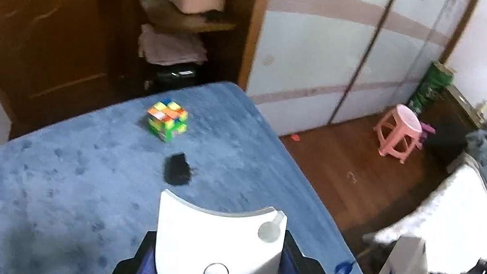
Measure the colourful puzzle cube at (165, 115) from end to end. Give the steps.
Real size ≈ 7.6 cm
Edges: (157, 102), (177, 134)
Apparent size = √((177 − 157)² + (134 − 102)²) = 38 px
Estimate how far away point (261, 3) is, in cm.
66.1
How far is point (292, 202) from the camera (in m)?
0.449
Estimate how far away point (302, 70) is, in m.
1.031
